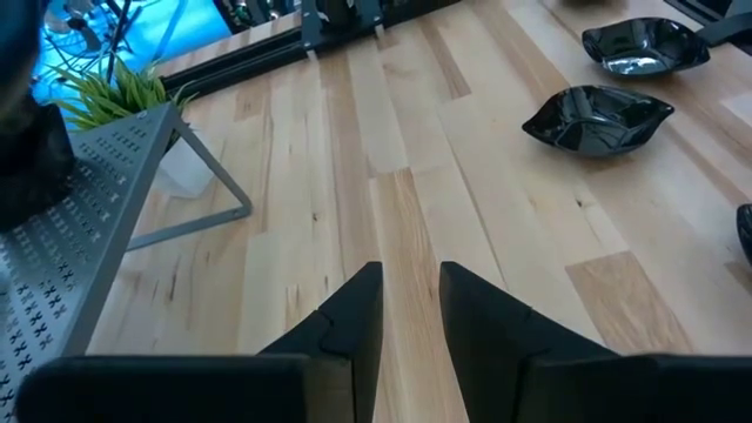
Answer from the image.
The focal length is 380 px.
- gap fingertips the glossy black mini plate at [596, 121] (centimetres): 27.6
